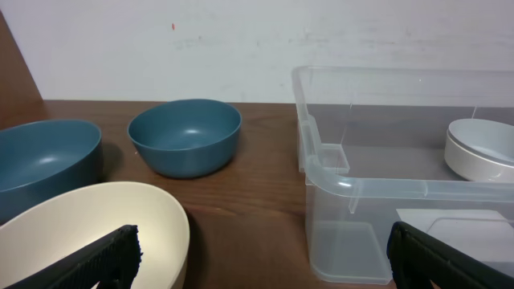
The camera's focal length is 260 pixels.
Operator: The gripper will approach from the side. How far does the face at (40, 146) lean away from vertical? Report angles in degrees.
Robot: 20
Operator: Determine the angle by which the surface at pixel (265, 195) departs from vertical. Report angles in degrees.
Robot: 90
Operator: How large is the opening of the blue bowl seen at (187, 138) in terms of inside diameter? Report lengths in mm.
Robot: 156
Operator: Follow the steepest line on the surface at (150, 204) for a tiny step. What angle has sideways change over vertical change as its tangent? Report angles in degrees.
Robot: 22
